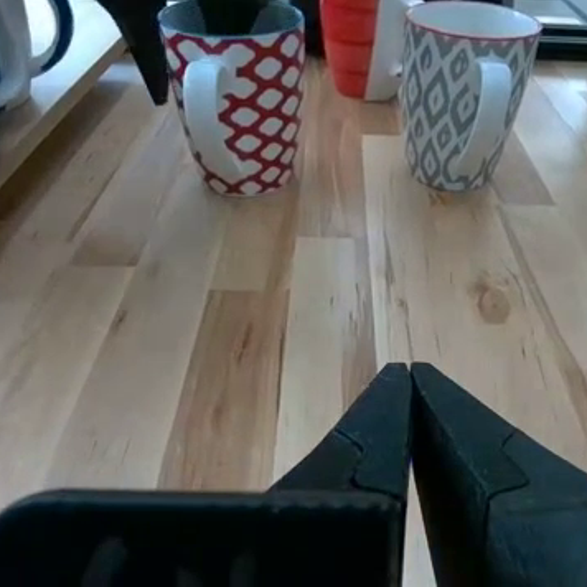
**Distance of the blue mug at column 4, row 65 relative to the patterned mug at column 465, row 58? Roughly is fine.**
0.27 meters

**width of the red-patterned mug at column 234, row 70? Roughly is fine.**
0.07 meters

**For this image, determine the depth of the blue mug at column 4, row 65. Roughly is fine.**
0.30 meters

**In this picture, how far from the camera is the patterned mug at column 465, row 58? Roughly is fine.**
0.30 meters

